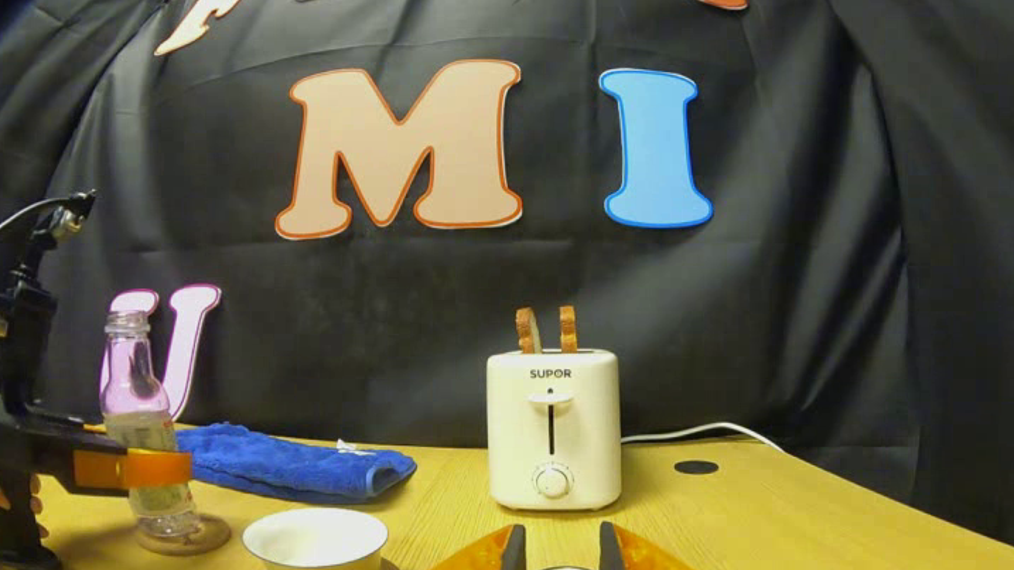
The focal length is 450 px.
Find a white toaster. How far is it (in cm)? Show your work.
Position in the image: (552, 388)
Edges: (488, 429), (620, 429)
Size in pixels = 620 - 488 = 132 px
Actual size ≈ 12.9 cm
Depth = focal length * actual size / size in pixels = 450 * 12.9 / 132 = 44.0 cm
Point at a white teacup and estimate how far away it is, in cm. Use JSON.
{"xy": [320, 543], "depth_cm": 23.6}
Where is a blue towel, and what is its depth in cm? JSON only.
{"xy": [263, 466], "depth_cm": 40.4}
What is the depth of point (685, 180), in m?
0.707
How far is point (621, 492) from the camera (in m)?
0.486
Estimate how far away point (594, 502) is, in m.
0.422
